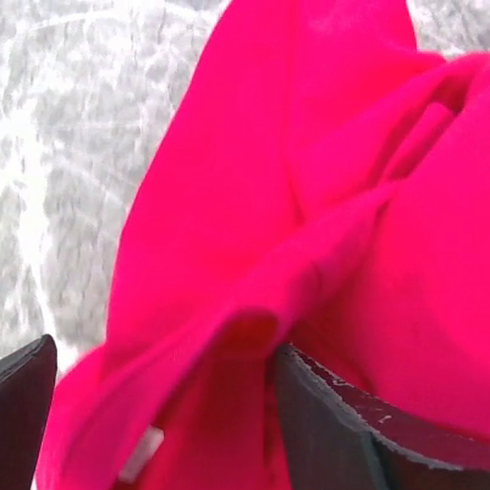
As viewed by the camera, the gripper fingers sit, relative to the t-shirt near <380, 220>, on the left.
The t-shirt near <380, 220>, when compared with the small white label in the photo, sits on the right.
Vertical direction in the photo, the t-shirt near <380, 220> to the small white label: down.
